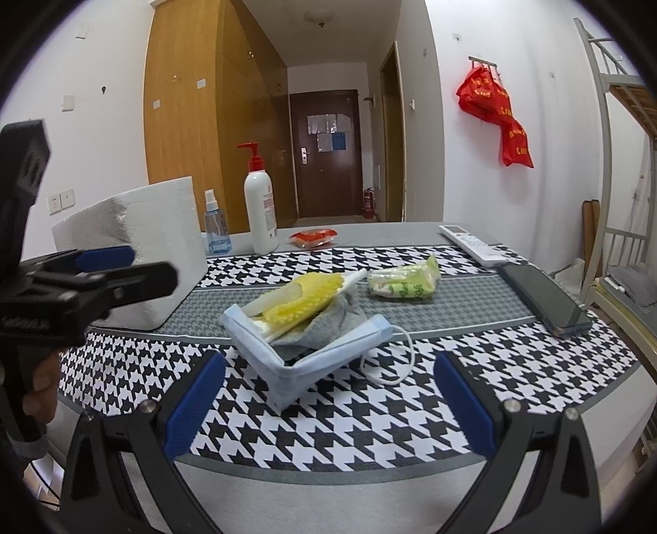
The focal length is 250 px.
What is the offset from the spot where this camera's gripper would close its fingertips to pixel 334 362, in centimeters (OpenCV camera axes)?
(0.2, 1.5, 2.1)

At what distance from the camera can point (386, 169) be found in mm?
2618

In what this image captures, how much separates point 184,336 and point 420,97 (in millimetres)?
1802

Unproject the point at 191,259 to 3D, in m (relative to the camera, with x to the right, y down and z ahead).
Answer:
(-0.204, -0.029, 0.333)

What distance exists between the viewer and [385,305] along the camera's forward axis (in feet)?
0.886

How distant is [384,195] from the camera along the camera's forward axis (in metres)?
2.887

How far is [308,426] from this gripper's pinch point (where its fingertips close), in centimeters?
6.4

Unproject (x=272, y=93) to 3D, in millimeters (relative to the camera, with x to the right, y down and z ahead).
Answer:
(-648, -2141, 2255)

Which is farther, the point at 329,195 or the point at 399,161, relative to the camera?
the point at 329,195

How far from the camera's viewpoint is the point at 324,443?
0.437ft

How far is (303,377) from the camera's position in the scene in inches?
5.55

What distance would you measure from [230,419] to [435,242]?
1.431 feet

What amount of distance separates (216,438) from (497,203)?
1.640m

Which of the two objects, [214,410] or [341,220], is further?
[341,220]

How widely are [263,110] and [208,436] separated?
8.633 ft

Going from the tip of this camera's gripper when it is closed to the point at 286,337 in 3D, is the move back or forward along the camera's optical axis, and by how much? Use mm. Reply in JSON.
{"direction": "forward", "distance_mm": 58}

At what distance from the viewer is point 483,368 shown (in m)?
0.171

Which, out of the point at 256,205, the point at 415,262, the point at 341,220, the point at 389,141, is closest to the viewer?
the point at 415,262

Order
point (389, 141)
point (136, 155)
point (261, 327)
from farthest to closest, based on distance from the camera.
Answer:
point (389, 141) > point (136, 155) > point (261, 327)

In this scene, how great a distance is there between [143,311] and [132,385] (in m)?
0.094

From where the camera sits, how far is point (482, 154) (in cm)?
109.6

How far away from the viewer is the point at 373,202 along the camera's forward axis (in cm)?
362.5

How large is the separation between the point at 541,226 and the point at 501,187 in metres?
0.488

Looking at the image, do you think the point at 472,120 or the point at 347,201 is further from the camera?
the point at 347,201

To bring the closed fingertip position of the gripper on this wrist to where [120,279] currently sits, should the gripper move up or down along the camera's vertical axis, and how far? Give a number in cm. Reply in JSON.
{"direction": "up", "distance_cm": 3.7}

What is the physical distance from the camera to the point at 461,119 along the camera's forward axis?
3.352 ft

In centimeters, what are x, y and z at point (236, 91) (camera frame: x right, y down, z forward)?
(-66.8, -136.0, 135.6)
